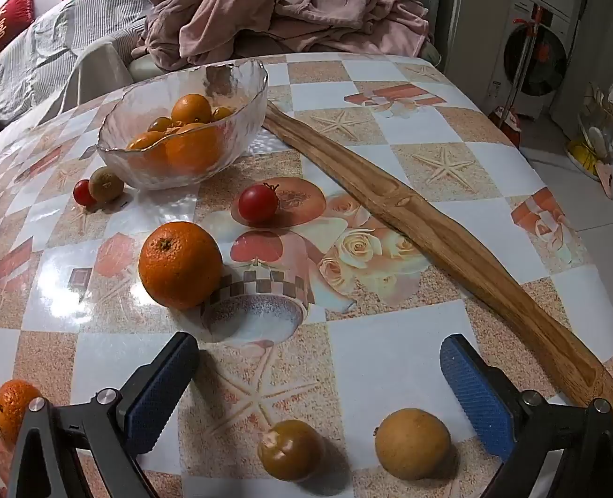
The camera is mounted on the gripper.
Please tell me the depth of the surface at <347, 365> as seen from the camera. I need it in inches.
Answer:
4.2 in
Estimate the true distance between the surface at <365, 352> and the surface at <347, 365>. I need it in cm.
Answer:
0.9 cm
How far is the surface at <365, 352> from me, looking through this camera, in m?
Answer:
0.110 m
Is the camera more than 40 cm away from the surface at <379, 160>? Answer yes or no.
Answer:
no
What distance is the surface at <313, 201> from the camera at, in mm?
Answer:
162 mm
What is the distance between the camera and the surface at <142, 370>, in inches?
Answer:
3.1 in
